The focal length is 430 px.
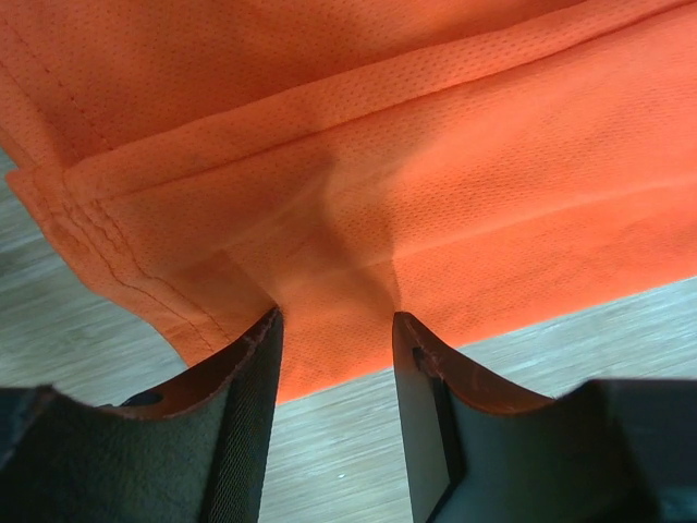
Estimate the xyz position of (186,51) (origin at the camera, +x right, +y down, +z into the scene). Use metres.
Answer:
(-0.037, -0.048, 0.096)

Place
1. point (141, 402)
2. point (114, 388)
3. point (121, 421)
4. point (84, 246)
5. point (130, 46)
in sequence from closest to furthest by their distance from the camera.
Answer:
1. point (121, 421)
2. point (141, 402)
3. point (130, 46)
4. point (84, 246)
5. point (114, 388)

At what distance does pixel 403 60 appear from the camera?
9.4cm

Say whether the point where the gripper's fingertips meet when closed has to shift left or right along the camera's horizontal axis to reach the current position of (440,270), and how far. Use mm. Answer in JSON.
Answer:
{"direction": "right", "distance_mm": 35}

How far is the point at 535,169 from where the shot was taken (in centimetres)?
12.4

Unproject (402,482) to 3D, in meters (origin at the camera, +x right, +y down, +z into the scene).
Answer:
(0.032, 0.133, 0.260)

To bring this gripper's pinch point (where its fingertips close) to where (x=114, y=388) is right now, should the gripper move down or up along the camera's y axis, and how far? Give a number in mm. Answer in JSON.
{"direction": "down", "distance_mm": 29}

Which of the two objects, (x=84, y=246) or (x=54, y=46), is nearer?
(x=54, y=46)

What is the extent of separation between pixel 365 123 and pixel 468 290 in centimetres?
7.9

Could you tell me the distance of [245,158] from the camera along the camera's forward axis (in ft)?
0.337

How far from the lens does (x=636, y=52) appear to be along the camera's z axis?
0.347ft

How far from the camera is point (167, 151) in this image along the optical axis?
99 millimetres

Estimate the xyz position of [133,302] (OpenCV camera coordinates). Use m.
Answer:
(-0.065, 0.012, 0.128)

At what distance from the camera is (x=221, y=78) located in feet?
0.332

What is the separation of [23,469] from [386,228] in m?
0.110

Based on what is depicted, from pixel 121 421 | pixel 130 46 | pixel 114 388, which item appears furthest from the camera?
pixel 114 388

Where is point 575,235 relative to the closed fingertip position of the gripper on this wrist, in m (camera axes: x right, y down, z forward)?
(0.083, -0.028, 0.001)

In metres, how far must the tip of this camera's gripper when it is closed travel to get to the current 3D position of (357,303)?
0.008

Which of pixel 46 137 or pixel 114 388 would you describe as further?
pixel 114 388

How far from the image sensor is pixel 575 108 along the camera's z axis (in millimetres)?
112

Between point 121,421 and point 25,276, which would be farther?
point 25,276

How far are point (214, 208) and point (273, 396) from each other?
5.5cm

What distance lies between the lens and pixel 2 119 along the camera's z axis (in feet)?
0.302

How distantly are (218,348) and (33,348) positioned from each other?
60 millimetres

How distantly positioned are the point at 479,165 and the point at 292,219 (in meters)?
0.055

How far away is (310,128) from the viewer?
0.332 ft

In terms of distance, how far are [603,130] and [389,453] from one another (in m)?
0.188
